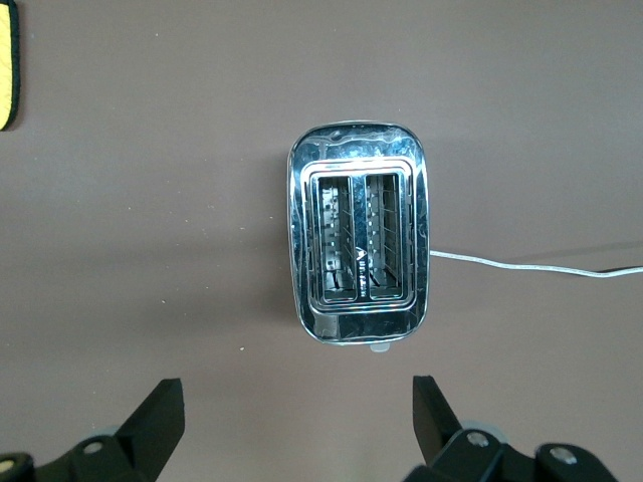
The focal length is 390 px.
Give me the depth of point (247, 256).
About 60.6 cm

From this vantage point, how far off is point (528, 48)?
About 57.6 cm

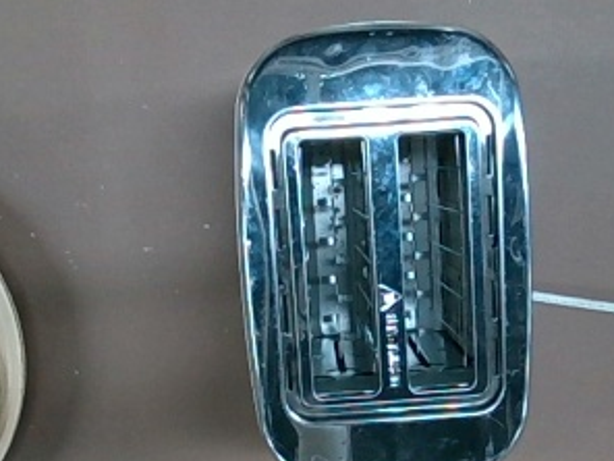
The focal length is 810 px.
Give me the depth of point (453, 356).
About 49.1 cm

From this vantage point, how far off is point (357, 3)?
About 59.2 cm

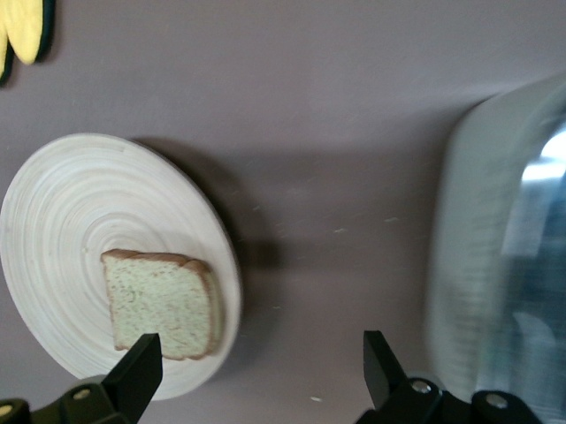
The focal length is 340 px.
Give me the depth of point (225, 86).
About 33.0 cm

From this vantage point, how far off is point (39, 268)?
About 41.1 cm

